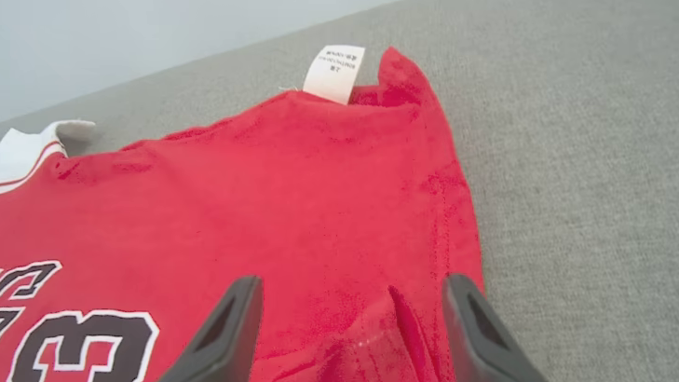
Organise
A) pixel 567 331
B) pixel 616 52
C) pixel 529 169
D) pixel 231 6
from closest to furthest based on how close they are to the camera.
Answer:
pixel 567 331 < pixel 529 169 < pixel 616 52 < pixel 231 6

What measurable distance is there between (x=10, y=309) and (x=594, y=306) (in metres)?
0.268

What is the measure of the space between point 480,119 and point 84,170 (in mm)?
240

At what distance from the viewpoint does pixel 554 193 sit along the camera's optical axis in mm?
181

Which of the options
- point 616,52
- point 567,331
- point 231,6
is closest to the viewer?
point 567,331

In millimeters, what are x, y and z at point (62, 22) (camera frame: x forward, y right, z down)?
(593, -334, -203)

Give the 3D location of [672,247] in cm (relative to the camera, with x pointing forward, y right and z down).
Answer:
(15.0, 11.5, 1.9)

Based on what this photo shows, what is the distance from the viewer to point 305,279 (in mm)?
186

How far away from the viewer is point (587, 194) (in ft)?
0.576

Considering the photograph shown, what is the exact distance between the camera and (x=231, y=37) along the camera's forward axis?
1.916 ft

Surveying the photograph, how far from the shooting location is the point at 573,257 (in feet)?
0.524

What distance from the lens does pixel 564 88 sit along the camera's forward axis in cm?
22.4

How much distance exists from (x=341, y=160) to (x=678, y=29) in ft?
0.622

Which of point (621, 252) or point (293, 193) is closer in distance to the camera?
point (621, 252)

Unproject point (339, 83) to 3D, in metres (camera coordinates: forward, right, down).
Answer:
(0.254, 0.001, -0.057)

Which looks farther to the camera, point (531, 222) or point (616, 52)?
point (616, 52)

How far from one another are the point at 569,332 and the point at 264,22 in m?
0.514

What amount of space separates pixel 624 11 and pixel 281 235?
0.759ft

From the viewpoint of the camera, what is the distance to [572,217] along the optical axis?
0.171m

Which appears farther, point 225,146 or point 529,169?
point 225,146

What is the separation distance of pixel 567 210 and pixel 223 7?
1.638 ft

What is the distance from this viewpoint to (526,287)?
0.518ft

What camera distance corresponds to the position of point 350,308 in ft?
0.553
